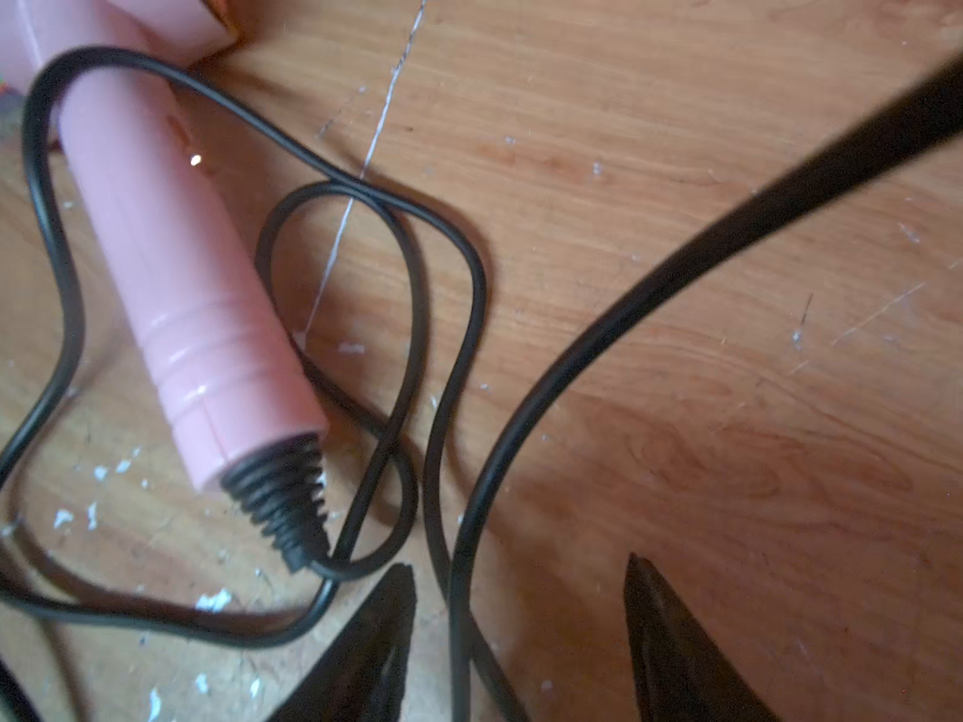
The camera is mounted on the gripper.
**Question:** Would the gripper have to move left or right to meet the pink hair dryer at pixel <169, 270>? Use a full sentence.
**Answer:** The side of the gripper that the pink hair dryer at pixel <169, 270> is on is the left.

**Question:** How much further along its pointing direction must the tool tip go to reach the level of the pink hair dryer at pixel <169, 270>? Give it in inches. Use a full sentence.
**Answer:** Along the gripper's pointing direction, the pink hair dryer at pixel <169, 270> lies ahead of the fingertips by 1.8 in.

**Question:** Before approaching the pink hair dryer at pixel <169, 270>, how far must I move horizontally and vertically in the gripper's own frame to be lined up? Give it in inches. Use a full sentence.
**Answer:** The in-plane displacement from the gripper axis to the pink hair dryer at pixel <169, 270> amounts to 3.9 in left and 2.2 in up.

